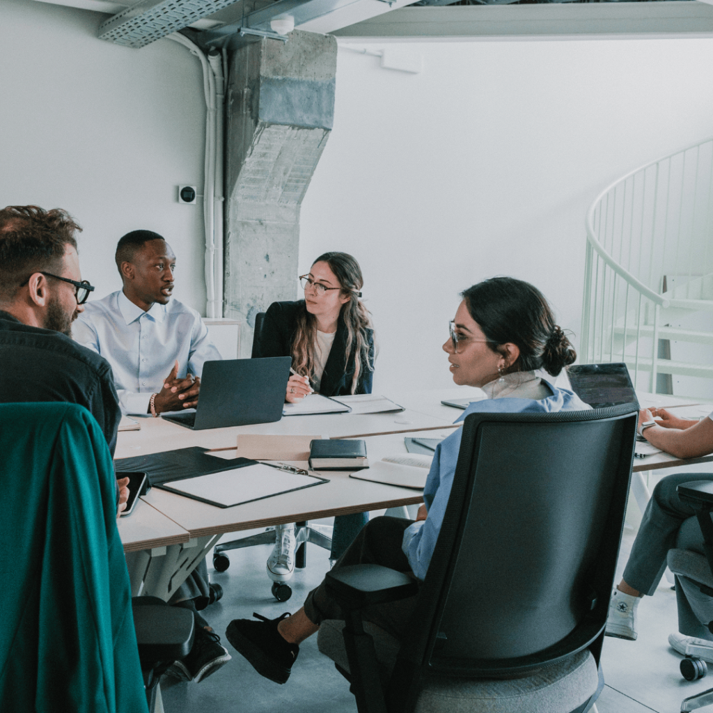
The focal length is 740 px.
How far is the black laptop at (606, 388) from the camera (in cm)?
253.9
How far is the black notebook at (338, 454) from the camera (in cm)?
200.0
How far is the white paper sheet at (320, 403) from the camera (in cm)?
280.9
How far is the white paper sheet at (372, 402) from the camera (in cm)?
295.3
